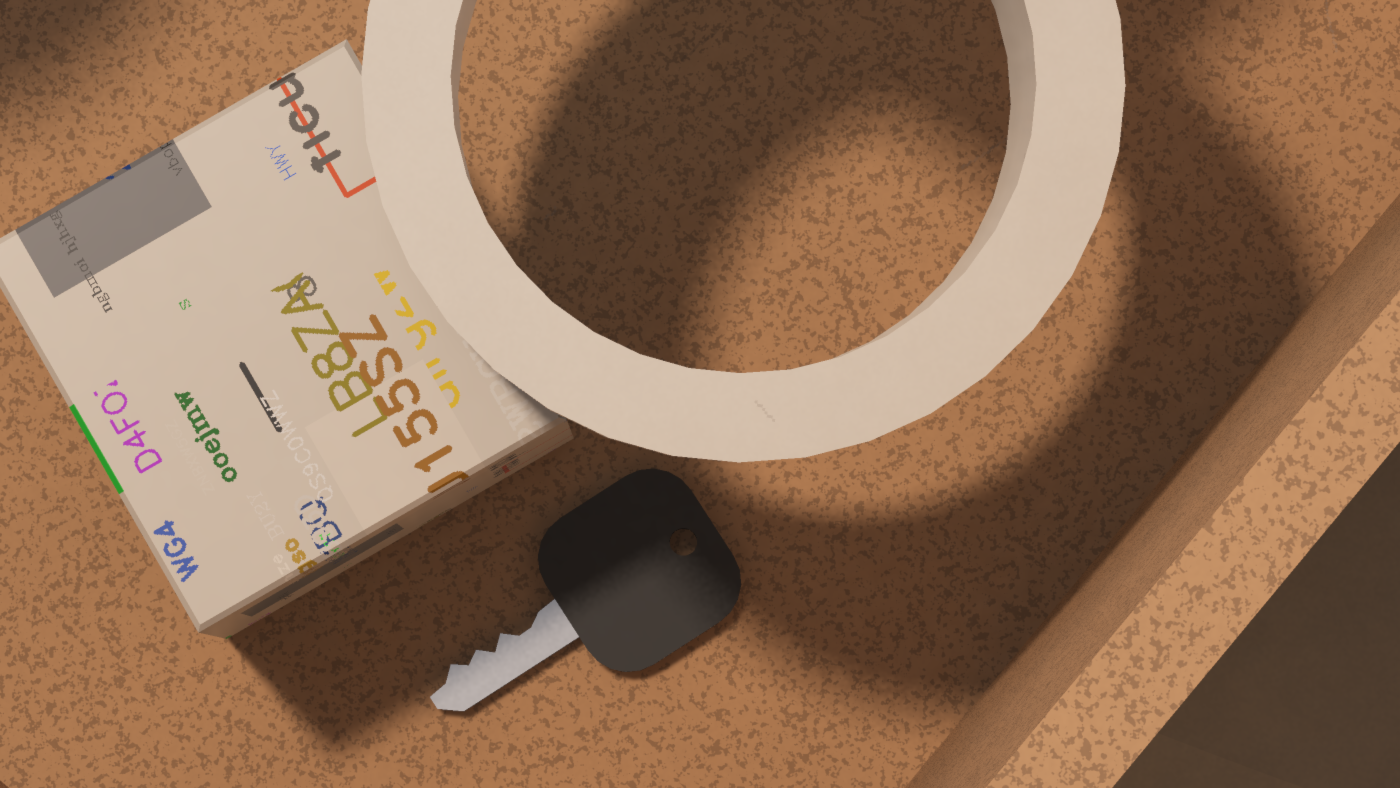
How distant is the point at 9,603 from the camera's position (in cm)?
89.9

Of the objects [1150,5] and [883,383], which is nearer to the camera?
[883,383]

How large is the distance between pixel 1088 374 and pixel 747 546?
0.06 meters

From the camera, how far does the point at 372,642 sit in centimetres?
89.9

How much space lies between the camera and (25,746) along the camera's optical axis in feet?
2.95

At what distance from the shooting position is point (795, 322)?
902 millimetres

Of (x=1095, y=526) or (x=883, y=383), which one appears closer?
(x=883, y=383)

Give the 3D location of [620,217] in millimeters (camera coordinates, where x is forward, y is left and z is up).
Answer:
(903, 12, 26)

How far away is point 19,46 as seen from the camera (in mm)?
904

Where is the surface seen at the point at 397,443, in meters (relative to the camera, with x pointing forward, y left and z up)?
(0.847, 0.042, -0.007)

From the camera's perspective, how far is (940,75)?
0.90 meters

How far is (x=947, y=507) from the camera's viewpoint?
900 millimetres

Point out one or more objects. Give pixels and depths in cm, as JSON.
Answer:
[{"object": "box", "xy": [263, 352], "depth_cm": 84.8}]

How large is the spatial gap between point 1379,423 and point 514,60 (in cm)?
24.8

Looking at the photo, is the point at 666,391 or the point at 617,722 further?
the point at 617,722

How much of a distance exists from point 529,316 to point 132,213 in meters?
0.08

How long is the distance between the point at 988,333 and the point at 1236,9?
0.400 feet

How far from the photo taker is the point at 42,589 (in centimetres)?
89.9
